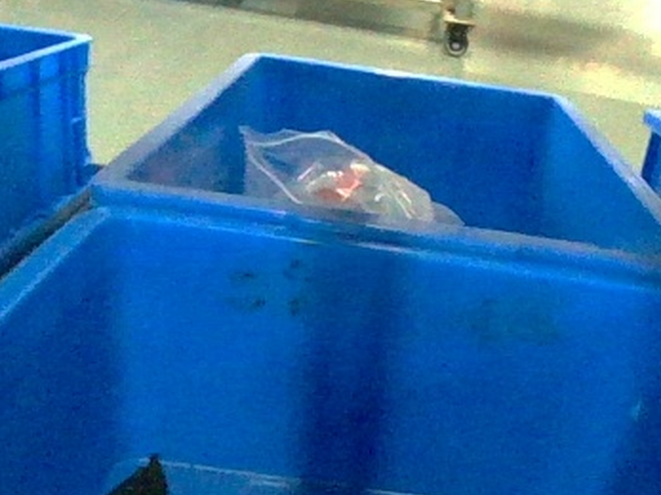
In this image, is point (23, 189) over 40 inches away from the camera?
no
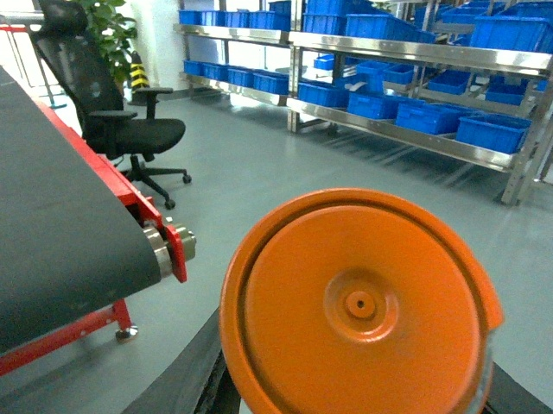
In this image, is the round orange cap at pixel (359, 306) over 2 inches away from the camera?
yes
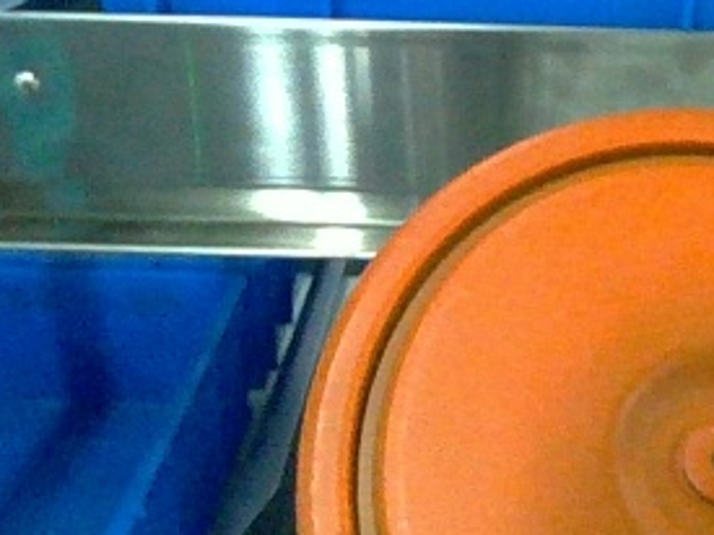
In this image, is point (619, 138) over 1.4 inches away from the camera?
yes
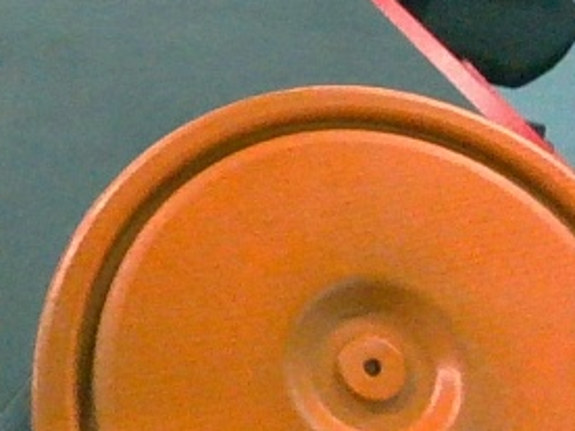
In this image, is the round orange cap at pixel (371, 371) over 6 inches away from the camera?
no
